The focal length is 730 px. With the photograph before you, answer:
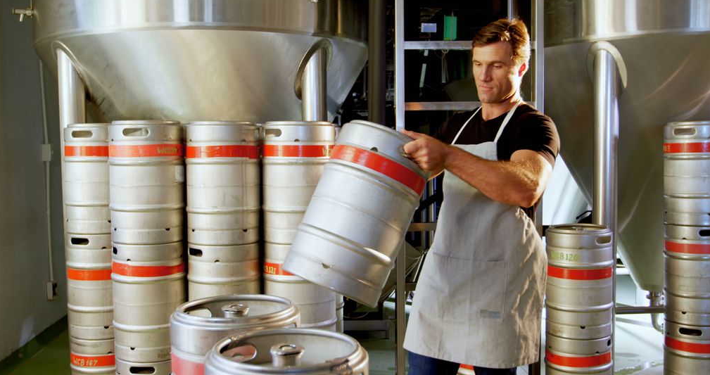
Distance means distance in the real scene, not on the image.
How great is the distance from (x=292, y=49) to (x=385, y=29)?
0.76 meters

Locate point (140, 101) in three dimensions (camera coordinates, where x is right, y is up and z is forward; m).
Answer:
(-1.07, 0.43, 3.63)

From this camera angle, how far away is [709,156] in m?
3.54

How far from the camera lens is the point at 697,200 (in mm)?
3595

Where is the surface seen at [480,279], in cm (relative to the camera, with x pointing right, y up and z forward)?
(37, -27, 213)

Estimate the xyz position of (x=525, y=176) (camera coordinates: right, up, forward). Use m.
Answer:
(0.45, 0.03, 1.94)

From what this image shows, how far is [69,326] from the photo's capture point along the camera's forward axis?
3.33 meters

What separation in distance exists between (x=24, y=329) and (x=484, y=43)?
135 inches

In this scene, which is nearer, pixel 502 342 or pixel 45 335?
pixel 502 342

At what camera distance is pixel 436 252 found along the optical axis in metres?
2.21

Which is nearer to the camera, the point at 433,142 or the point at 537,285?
the point at 433,142

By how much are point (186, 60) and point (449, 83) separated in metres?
1.90

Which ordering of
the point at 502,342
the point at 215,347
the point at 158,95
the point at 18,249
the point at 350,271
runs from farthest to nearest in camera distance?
the point at 18,249 → the point at 158,95 → the point at 502,342 → the point at 350,271 → the point at 215,347

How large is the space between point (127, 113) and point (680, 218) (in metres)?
2.85

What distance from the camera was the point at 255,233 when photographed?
304cm

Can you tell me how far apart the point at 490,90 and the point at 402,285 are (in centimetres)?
155

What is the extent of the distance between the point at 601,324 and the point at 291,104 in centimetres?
185

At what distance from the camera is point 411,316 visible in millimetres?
2260

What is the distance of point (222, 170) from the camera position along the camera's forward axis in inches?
115

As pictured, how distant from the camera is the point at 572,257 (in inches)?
130

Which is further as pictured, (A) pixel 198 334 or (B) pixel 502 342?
(B) pixel 502 342

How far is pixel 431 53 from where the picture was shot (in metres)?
4.85

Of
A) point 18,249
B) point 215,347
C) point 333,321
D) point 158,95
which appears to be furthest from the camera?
point 18,249
